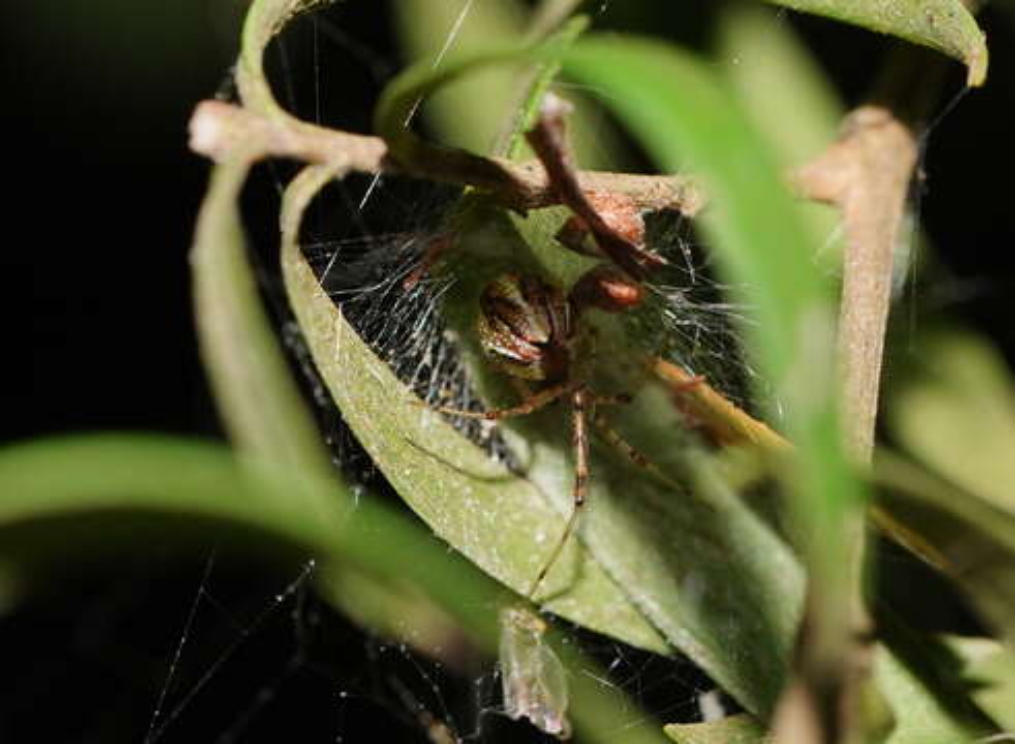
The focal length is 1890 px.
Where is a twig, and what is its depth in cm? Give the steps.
Pixel: (373, 160)
Opposite edges: (191, 127), (703, 201)
Size in pixels = sqrt((703 - 191)**2 + (201 - 127)**2) = 517 px
Physical size ~ 1.6 cm
Distance = focal length * physical size / size in pixels = 1890 * 1.6 / 517 = 5.8 cm
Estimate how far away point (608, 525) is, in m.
0.069
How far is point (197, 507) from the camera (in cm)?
4.8
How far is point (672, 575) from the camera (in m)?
0.069
